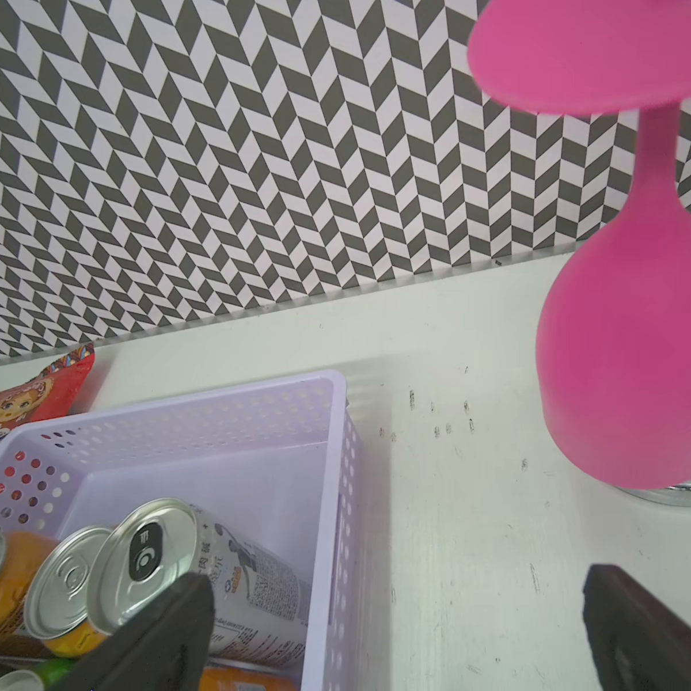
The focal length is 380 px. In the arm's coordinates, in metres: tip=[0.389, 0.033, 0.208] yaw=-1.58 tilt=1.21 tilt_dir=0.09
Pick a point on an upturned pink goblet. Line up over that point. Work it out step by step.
Upturned pink goblet: pixel (654, 358)
Going straight down, the gripper lands at: (454, 672)
Gap right in the image ≈ 0.089 m
Gap up in the image ≈ 0.059 m
Image right, in the arm's axes = (cos(yaw), sin(yaw)) = (cos(-1.58), sin(-1.58)) = (-0.009, -1.000)
Image up, in the arm's axes = (-sin(yaw), cos(yaw)) = (1.000, -0.009)
Move = gap right × image right + gap up × image up = 0.089 × (-0.009, -1.000) + 0.059 × (1.000, -0.009) = (0.058, -0.090) m
New position = tip + move = (0.389, 0.033) + (0.058, -0.090) = (0.447, -0.057) m
Distance to move = √(0.058² + (-0.090)²) = 0.107 m
Lined up to begin with (within 0.02 m)? 0.107 ≥ 0.02, so no
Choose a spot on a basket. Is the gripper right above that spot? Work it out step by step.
Basket: pixel (181, 430)
Going straight down, the gripper lands at: (454, 672)
Gap right in the image ≈ -0.226 m
Gap up in the image ≈ 0.166 m
Image right, in the arm's axes = (cos(yaw), sin(yaw)) = (cos(-1.58), sin(-1.58)) = (-0.009, -1.000)
Image up, in the arm's axes = (-sin(yaw), cos(yaw)) = (1.000, -0.009)
Move = gap right × image right + gap up × image up = -0.226 × (-0.009, -1.000) + 0.166 × (1.000, -0.009) = (0.168, 0.225) m
New position = tip + move = (0.389, 0.033) + (0.168, 0.225) = (0.557, 0.258) m
Distance to move = √(0.168² + 0.225²) = 0.281 m
Lined up (within 0.02 m)? 0.281 ≥ 0.02, so no
